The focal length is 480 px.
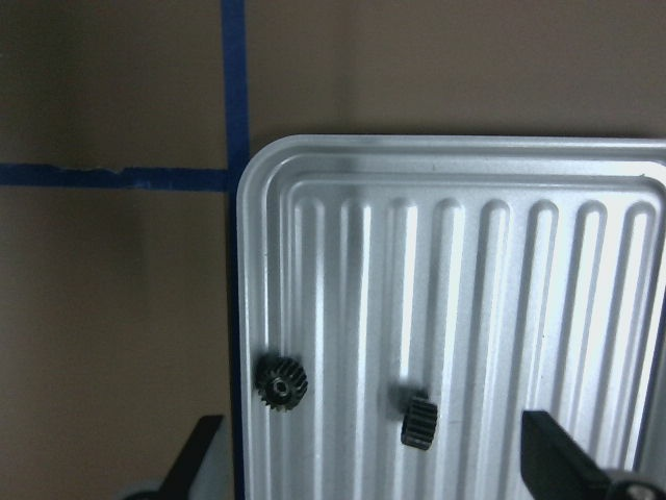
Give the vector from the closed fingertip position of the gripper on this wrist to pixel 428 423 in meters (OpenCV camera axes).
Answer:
(0.031, 0.023, 0.064)

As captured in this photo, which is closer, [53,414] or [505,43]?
[505,43]

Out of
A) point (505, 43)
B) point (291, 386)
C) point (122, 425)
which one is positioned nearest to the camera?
point (505, 43)

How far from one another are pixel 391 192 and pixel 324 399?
10.6cm

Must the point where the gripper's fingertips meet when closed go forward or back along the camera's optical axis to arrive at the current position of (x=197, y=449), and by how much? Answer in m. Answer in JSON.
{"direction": "back", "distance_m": 0.036}

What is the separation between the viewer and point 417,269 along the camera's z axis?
0.723 ft

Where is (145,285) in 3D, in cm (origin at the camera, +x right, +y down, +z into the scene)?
(-9.1, 1.7, 23.3)

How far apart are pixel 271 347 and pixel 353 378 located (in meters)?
0.042

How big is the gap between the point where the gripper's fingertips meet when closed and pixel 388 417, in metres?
0.083

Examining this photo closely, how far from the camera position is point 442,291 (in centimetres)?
22.2

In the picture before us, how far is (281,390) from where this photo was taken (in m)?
0.229

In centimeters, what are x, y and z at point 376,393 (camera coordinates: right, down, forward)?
(2.0, 6.9, 23.5)

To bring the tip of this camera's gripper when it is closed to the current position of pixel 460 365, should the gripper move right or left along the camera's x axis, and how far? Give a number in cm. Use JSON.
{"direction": "right", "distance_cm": 4.8}

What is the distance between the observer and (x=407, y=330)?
0.746ft

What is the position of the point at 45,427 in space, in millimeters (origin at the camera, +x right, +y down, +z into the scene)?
(-153, 94, 254)

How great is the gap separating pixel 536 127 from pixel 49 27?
215 mm

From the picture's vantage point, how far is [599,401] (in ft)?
0.755

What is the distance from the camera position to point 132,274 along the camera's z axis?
0.232 metres

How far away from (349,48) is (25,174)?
0.522ft

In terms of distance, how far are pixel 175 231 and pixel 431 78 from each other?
13.4cm

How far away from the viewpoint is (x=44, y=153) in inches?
8.71

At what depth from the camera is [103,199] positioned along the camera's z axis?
22.5cm

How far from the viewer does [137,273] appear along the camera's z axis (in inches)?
9.13

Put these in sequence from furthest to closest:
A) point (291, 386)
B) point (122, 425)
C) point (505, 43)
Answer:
point (122, 425) > point (291, 386) > point (505, 43)

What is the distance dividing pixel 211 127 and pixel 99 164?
5.5cm

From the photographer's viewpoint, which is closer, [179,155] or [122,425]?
[179,155]
